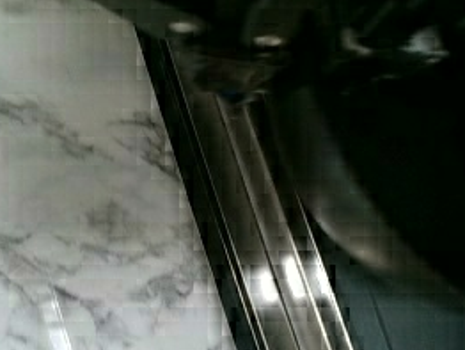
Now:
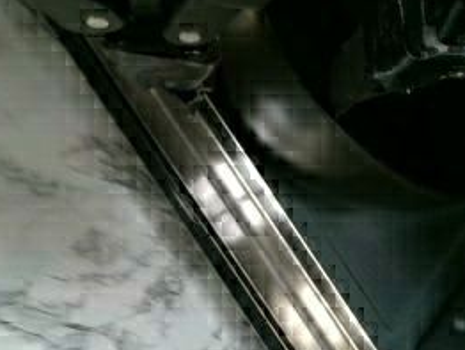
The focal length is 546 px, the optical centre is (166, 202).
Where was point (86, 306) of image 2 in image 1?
[78, 275]
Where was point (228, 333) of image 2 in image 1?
out of view
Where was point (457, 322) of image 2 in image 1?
out of view
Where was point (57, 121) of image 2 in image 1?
[112, 88]
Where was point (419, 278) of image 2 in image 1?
out of view
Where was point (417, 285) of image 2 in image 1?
out of view
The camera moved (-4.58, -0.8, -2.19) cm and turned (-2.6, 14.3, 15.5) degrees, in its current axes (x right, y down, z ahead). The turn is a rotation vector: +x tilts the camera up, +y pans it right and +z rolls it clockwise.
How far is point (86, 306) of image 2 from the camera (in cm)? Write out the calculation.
Match in image 1: (78, 275)
Lens distortion: small
Corrected for the turn = (78, 275) rotated by (2.6, -14.3, -15.5) degrees = (-46, 296)
Shift in x = -46 - 86 = -132 px
Pixels from centre = -46 - 166 = -212 px
Depth = (focal length × move right - pixels from centre × move ahead) / shift = (546 × (-4.58) - (-212) × (-2.19)) / (-132) = (-2500.68 - 464.28) / (-132) = -2964.96 / (-132) = 22.5 cm
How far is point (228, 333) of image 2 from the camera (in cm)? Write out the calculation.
Match in image 1: out of view, so can't triangulate
Estimated depth ≈ 25.5 cm
